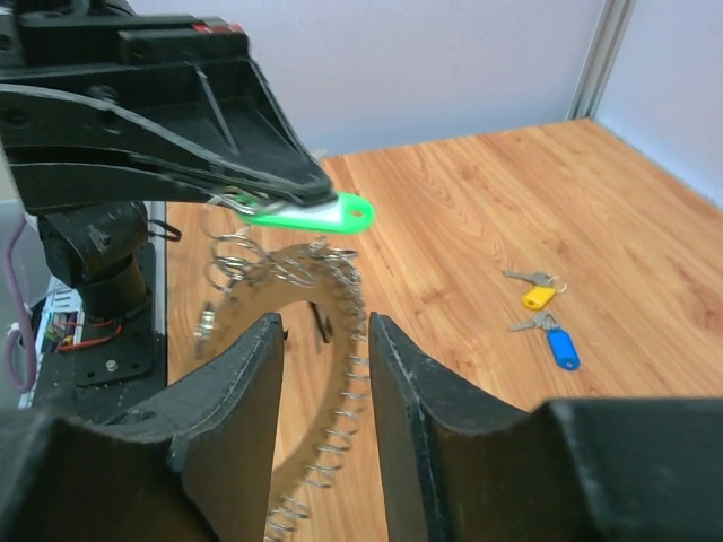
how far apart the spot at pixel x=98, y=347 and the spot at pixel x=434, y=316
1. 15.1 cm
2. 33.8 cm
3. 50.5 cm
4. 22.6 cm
2.
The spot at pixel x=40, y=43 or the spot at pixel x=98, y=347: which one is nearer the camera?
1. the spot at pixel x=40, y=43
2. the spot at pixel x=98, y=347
1.
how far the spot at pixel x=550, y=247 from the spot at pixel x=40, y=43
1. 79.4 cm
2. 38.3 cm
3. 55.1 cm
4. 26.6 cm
3.
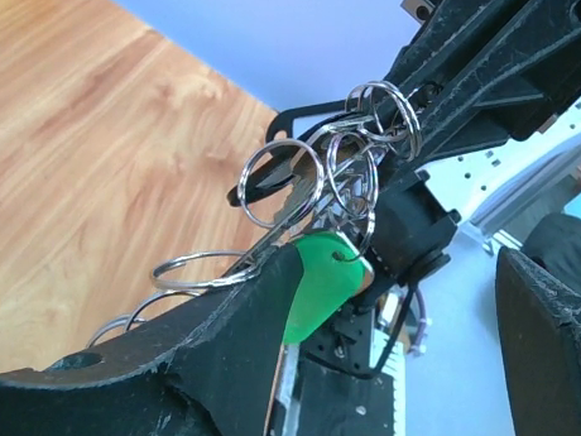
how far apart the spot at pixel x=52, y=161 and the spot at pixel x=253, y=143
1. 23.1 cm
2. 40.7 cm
1.
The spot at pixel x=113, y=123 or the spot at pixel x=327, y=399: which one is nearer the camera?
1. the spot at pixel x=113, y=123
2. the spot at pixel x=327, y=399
2.
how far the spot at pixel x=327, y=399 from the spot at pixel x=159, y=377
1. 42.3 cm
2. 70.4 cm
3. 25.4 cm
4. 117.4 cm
1.
